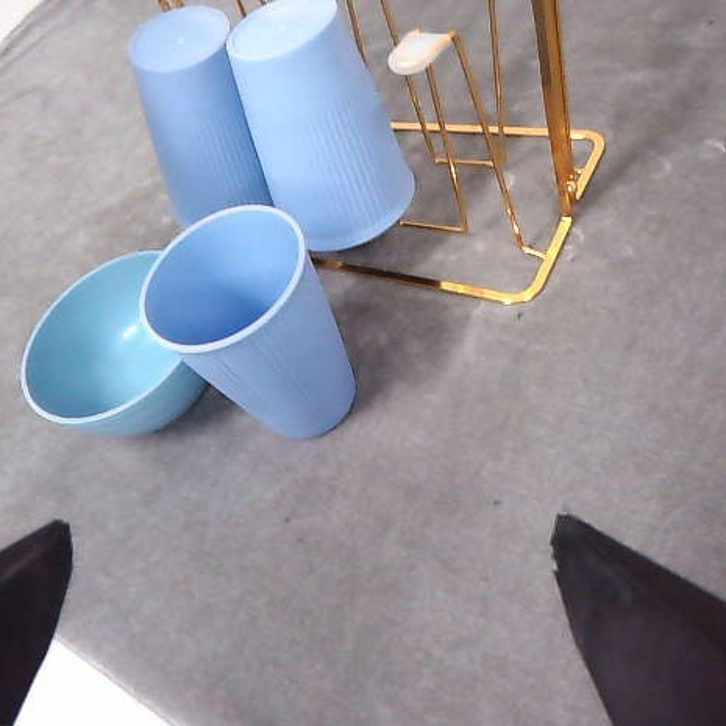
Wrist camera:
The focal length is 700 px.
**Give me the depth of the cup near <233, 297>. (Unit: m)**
0.363

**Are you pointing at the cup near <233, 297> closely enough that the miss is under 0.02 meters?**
Nope.

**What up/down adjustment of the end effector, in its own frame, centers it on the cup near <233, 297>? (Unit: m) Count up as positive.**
-0.023

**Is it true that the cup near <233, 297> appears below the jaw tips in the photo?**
Nope.

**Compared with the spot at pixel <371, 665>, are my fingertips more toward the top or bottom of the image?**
Top.

